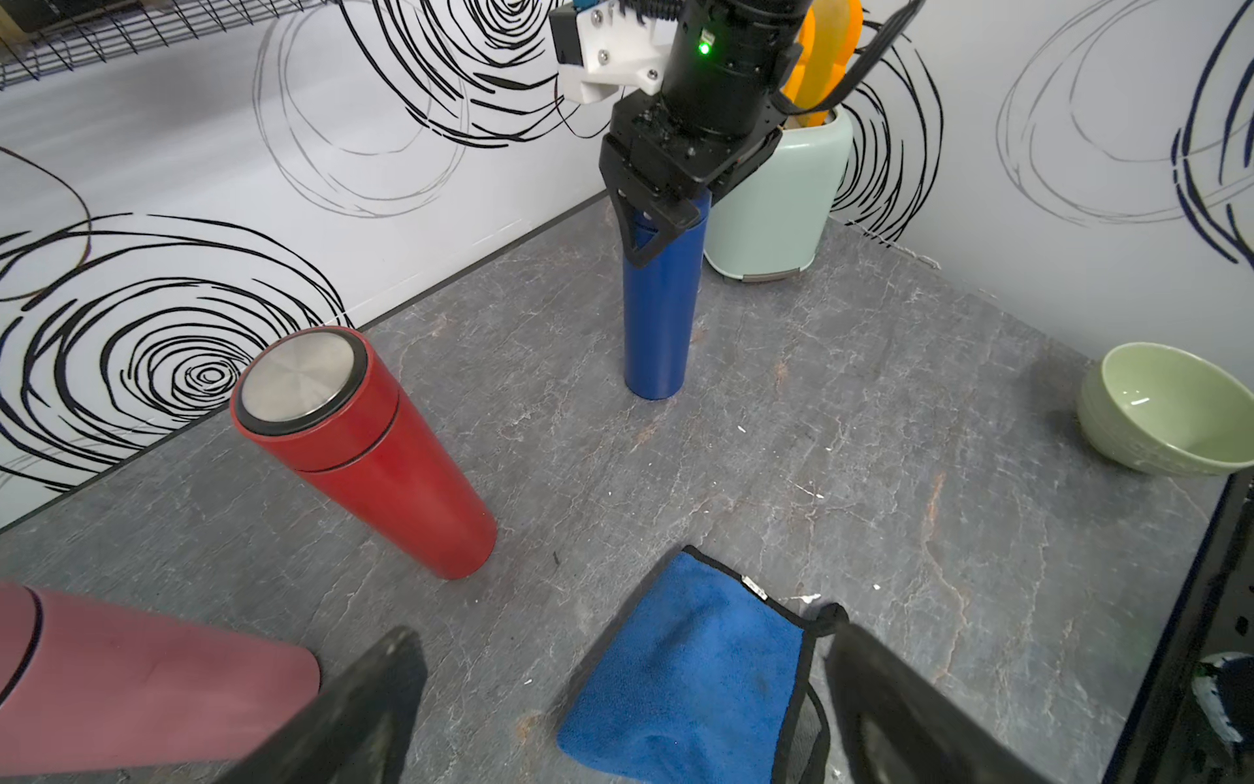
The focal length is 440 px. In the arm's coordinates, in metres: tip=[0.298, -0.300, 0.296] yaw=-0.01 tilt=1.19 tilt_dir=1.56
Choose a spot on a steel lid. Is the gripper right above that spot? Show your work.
Steel lid: at (302, 379)
Going straight down, the gripper lands at: (621, 747)
Offset right in the picture ≈ -0.148 m
Offset up in the picture ≈ 0.114 m
Picture right, in the arm's axes = (cos(yaw), sin(yaw)) = (cos(-0.01), sin(-0.01)) = (1.000, -0.010)
Picture up, in the arm's axes = (-sin(yaw), cos(yaw)) = (0.010, 1.000)
Move = offset right × picture right + offset up × picture up = -0.148 × (1.000, -0.010) + 0.114 × (0.010, 1.000) = (-0.147, 0.115) m
Goal = tip + move = (0.298, -0.300) + (-0.147, 0.115) = (0.151, -0.185) m
Length of the move = √((-0.147)² + 0.115²) = 0.187 m
Lined up (within 0.02 m)? 0.187 ≥ 0.02, so no
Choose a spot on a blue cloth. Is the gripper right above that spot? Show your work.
Blue cloth: at (676, 714)
Going straight down, the gripper lands at: (621, 747)
Offset right in the picture ≈ 0.034 m
Offset up in the picture ≈ 0.014 m
Picture right, in the arm's axes = (cos(yaw), sin(yaw)) = (cos(-0.01), sin(-0.01)) = (1.000, -0.010)
Picture up, in the arm's axes = (-sin(yaw), cos(yaw)) = (0.010, 1.000)
Move = offset right × picture right + offset up × picture up = 0.034 × (1.000, -0.010) + 0.014 × (0.010, 1.000) = (0.034, 0.014) m
Goal = tip + move = (0.298, -0.300) + (0.034, 0.014) = (0.332, -0.286) m
Length of the move = √(0.034² + 0.014²) = 0.037 m
Lined up (within 0.02 m)? 0.037 ≥ 0.02, so no
